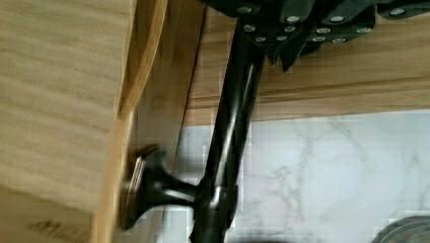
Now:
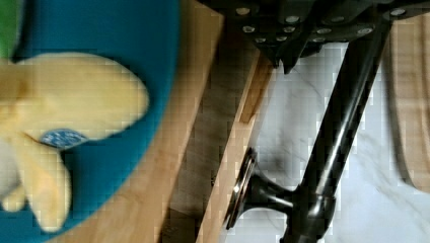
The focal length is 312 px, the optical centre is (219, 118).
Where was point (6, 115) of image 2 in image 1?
out of view
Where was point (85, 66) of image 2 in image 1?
out of view
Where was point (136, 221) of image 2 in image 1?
out of view
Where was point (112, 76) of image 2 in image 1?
out of view
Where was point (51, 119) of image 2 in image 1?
out of view
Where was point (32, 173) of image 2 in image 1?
out of view
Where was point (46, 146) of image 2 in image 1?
out of view
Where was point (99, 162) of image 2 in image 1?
out of view
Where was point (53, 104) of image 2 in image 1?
out of view
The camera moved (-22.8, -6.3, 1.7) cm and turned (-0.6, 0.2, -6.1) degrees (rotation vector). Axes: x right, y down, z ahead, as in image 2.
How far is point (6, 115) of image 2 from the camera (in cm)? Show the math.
Same point in image 1: out of view, so can't triangulate
Depth by eye ≈ 13.8 cm
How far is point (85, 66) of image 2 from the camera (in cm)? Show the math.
Same point in image 1: out of view, so can't triangulate
Depth by eye ≈ 14.3 cm
